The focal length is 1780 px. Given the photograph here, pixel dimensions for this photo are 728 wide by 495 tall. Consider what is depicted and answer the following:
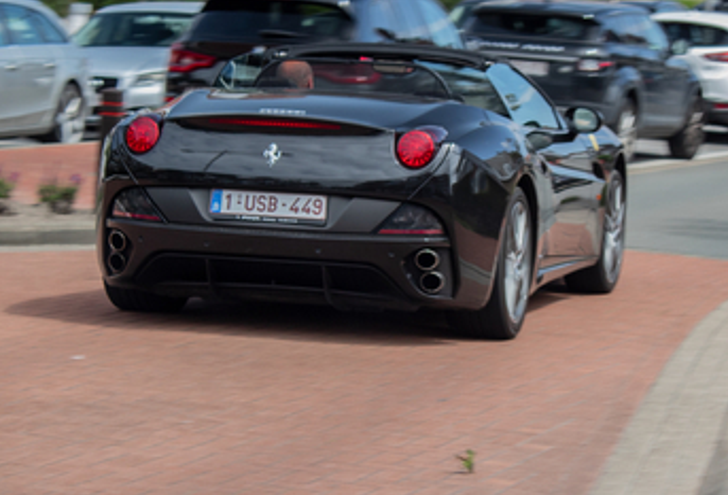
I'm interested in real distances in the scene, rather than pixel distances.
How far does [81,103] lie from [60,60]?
0.65 m

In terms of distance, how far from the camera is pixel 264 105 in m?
8.25

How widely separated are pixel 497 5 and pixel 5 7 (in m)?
5.18

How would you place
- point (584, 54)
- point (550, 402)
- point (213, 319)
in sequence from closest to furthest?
point (550, 402), point (213, 319), point (584, 54)

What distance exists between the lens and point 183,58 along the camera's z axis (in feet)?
48.2

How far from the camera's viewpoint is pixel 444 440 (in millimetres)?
6676

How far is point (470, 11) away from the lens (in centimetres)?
1914

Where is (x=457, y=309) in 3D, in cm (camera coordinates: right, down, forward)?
(44, 29, 830)

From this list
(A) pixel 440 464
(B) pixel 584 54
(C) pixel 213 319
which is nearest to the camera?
(A) pixel 440 464

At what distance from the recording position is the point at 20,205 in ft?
42.8

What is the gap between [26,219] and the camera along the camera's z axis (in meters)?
12.3

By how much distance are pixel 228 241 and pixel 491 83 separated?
1.89m

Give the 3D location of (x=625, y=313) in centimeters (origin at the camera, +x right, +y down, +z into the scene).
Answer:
(148, 37, 1009)

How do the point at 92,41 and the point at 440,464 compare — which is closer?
the point at 440,464

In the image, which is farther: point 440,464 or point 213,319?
point 213,319

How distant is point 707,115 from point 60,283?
52.2ft

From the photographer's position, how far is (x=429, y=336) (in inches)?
349

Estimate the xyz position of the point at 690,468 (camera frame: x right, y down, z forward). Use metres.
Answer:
(1.17, 0.79, 6.41)

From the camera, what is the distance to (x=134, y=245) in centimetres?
829

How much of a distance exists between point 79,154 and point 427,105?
9.86 m

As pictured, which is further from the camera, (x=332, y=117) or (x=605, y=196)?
(x=605, y=196)

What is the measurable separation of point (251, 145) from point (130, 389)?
1422mm

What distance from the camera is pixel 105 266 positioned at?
28.0 ft
